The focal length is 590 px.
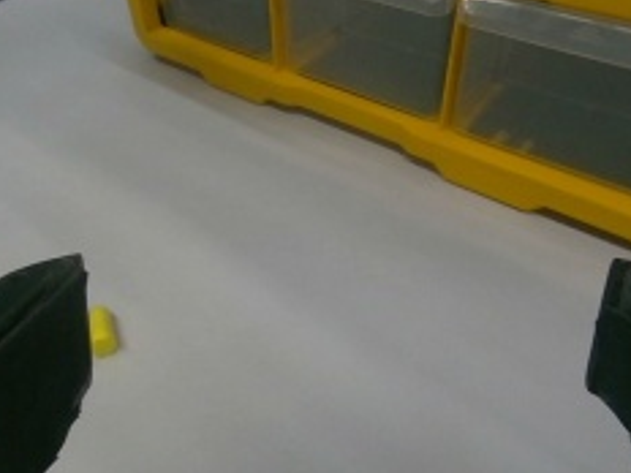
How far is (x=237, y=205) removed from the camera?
33.8 centimetres

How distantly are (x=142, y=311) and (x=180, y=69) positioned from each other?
0.770ft

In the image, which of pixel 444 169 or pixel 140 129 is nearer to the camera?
pixel 444 169

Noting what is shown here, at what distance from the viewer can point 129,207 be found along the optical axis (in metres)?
0.34

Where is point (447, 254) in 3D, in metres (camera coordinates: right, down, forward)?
(0.067, 0.009, 0.306)

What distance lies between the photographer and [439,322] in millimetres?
276

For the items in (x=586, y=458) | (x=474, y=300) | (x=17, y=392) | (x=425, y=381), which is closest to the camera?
(x=17, y=392)

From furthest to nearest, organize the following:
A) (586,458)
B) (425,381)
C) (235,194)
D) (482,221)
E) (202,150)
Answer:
1. (202,150)
2. (235,194)
3. (482,221)
4. (425,381)
5. (586,458)

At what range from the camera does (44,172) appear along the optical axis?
0.37 m

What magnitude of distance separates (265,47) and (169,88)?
8.6cm

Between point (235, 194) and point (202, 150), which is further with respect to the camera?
point (202, 150)

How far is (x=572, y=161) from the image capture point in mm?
304

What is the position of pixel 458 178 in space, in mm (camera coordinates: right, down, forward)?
(79, -33, 339)

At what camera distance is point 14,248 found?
0.32 metres

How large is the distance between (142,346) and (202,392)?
4.0 centimetres

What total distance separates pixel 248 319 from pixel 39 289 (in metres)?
0.20

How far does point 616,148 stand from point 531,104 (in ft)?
0.14

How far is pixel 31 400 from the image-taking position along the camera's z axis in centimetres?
7.2

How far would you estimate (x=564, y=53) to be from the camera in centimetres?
27.3

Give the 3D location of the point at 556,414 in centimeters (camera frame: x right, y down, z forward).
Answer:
(9.7, 7.2, 24.2)

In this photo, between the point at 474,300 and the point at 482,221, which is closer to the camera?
the point at 474,300

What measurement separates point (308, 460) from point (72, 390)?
16.4 centimetres

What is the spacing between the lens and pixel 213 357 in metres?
0.27
